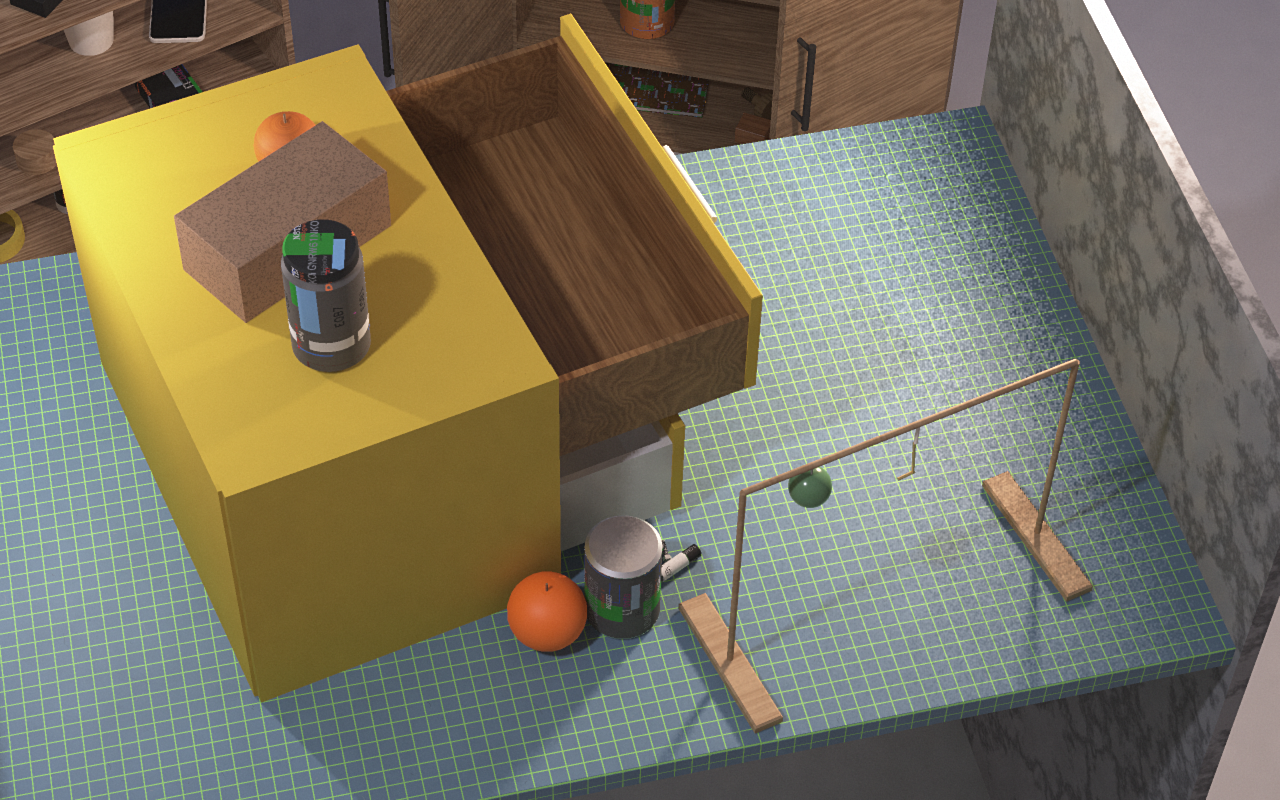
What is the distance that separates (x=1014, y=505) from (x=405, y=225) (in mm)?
685

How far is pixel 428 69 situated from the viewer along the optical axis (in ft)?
12.679

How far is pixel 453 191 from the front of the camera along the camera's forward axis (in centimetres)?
266.2

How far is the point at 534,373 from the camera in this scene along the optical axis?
231.4cm

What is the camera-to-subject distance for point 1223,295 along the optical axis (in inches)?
94.80

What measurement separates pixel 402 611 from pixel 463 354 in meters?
0.288

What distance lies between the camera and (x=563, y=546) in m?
2.564

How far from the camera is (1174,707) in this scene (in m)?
2.730

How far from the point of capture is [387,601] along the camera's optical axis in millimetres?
2443

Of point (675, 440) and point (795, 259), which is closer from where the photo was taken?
point (675, 440)

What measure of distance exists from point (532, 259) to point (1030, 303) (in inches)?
22.50

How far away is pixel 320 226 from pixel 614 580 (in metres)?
0.456

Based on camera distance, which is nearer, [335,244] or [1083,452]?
[335,244]

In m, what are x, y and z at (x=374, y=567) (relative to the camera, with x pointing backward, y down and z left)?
(-2.394, 0.155, 0.245)

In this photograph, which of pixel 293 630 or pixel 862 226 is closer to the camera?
pixel 293 630

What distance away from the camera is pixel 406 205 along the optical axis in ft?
8.012

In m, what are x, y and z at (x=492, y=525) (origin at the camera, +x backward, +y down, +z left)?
(-2.431, 0.118, 0.138)
